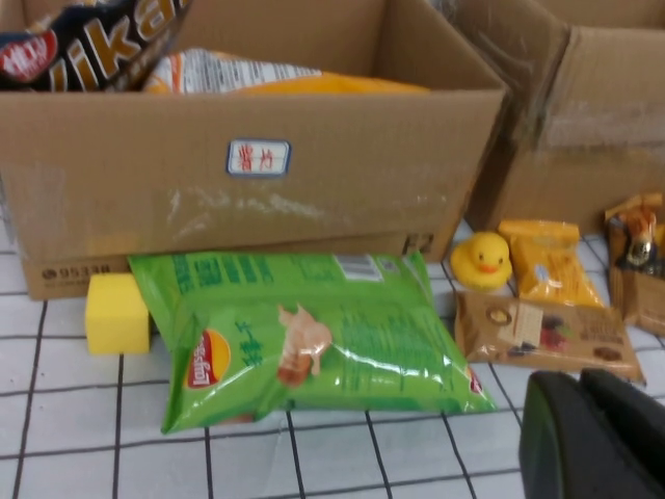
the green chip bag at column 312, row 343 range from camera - 349 mm
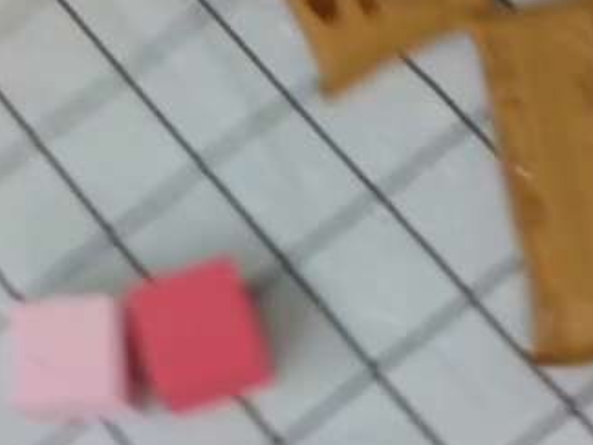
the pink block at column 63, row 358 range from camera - 336 mm
